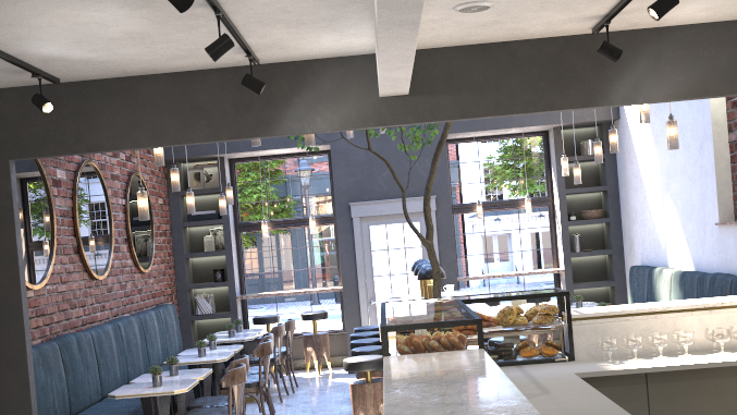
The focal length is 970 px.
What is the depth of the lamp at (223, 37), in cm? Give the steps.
Edge pixels: (220, 14), (207, 54)
Actual size: about 21.7 cm
Apparent size = sqrt((220 - 207)^2 + (54 - 14)^2) = 42 px
Distance from the camera = focal length * actual size / apparent size = 970 * 21.7 / 42 = 501.2 cm
